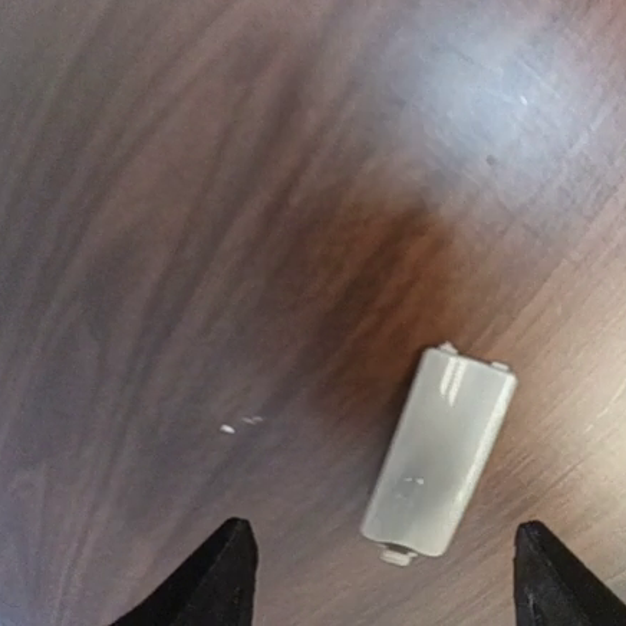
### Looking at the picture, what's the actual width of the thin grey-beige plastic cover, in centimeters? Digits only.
2.4

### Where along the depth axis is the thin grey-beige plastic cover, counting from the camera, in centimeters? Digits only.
11.5

